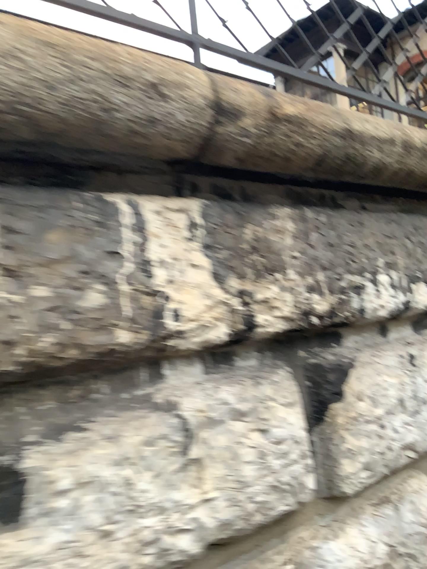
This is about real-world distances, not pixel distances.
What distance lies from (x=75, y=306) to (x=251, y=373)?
465 mm

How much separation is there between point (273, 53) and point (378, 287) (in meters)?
0.76

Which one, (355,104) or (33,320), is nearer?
(33,320)

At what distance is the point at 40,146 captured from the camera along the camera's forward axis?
0.87 m

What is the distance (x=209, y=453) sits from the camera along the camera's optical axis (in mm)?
983

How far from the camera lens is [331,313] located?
1.28m

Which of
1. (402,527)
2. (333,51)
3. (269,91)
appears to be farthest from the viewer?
(333,51)

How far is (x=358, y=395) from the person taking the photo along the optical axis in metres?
1.31

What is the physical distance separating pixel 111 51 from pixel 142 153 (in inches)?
7.5

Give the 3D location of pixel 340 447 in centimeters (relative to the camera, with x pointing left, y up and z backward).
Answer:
(-34, -44, -125)

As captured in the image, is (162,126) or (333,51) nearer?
(162,126)

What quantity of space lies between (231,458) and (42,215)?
0.62m

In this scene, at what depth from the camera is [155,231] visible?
0.98 metres

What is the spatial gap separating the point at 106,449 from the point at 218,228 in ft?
1.70

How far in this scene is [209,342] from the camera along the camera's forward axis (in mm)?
1046

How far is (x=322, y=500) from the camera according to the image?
1.27 metres

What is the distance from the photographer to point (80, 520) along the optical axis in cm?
79

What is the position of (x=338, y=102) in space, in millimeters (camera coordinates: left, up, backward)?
(-393, 552, -1488)

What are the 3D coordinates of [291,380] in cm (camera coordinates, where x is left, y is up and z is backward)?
(-20, -25, -119)

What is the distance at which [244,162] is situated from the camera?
1126 mm

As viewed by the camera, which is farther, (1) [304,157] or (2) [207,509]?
(1) [304,157]

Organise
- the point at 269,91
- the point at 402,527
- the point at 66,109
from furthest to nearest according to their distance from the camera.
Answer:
1. the point at 402,527
2. the point at 269,91
3. the point at 66,109

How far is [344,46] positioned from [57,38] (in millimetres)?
1164
